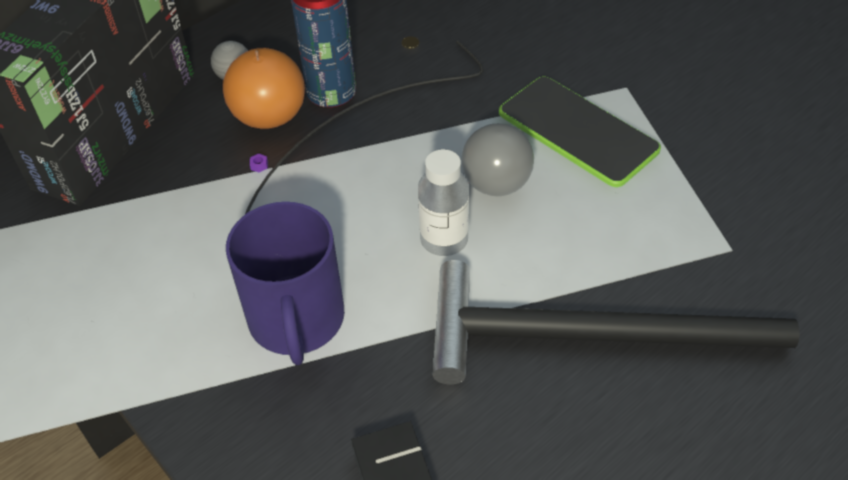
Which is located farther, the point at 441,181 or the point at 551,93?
the point at 551,93

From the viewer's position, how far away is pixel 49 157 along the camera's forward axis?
0.88 meters

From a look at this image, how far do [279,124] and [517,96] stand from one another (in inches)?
9.78

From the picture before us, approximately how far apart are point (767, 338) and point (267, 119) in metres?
0.51

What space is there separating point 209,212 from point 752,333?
505mm

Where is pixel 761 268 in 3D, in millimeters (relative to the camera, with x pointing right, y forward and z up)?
(303, 852, -26)

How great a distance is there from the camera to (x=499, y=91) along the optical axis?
1011 mm

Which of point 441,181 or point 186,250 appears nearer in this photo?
point 441,181

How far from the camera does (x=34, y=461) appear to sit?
1704mm

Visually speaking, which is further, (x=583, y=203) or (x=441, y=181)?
(x=583, y=203)

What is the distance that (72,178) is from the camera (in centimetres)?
89.8

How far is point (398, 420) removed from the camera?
2.508 feet

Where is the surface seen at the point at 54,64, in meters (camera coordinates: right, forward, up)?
(-0.323, 0.829, 0.154)

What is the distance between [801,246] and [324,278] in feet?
1.44

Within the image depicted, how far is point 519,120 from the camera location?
968 mm

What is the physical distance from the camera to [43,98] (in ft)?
2.72

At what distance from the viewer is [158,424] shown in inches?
30.24

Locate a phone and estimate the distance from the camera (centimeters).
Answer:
(580, 131), 95.6 centimeters
